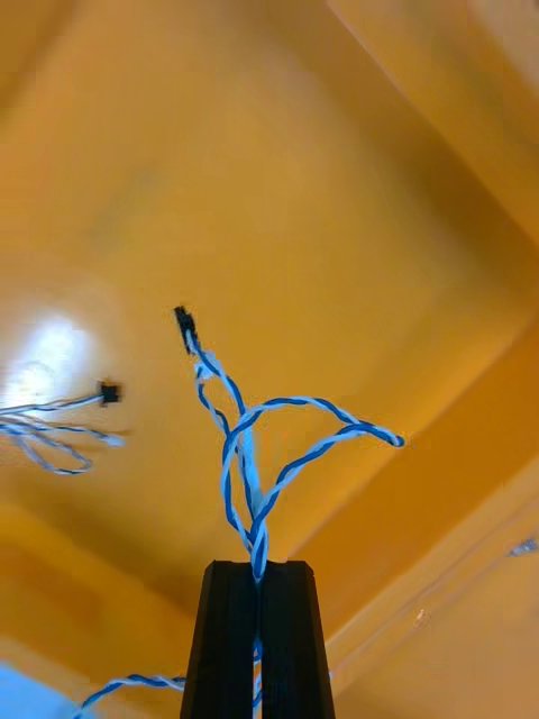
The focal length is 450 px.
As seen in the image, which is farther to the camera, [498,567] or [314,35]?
[498,567]

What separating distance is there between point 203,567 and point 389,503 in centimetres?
12.3

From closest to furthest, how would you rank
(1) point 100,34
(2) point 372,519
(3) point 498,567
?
(1) point 100,34 → (2) point 372,519 → (3) point 498,567

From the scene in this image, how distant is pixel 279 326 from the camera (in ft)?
0.77

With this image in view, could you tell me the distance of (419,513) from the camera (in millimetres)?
224

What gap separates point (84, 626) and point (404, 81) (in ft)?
1.04

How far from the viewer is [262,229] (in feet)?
0.72

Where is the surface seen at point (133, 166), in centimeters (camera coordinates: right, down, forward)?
(-6.0, -9.0, 20.8)

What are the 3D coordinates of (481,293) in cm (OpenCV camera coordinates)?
(11.8, -3.5, 23.6)

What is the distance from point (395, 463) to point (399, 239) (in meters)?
0.13

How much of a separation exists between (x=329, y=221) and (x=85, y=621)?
0.25 meters

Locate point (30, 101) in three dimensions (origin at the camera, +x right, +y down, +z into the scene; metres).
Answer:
(-0.103, -0.116, 0.197)

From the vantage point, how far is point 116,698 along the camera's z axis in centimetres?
22.0

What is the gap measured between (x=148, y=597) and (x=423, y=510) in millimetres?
178

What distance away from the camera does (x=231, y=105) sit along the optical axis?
7.98 inches

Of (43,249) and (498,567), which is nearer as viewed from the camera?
(43,249)

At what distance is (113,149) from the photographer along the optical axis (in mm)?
205

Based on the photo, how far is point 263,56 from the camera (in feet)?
0.65

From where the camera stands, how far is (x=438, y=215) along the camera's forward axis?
0.22m

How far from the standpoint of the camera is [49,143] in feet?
0.66

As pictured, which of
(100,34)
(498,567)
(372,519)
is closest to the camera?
(100,34)

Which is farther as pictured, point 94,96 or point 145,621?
point 145,621
